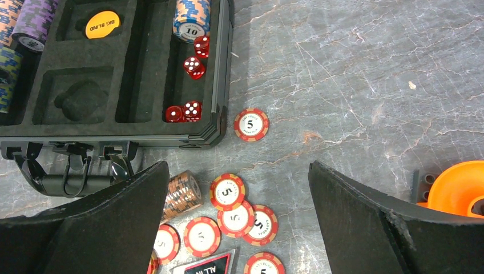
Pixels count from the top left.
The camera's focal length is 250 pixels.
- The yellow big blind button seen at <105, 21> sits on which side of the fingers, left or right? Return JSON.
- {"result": "left"}
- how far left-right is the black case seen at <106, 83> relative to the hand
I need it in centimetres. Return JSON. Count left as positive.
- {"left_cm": 15.2}
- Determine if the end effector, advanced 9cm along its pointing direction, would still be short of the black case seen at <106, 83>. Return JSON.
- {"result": true}
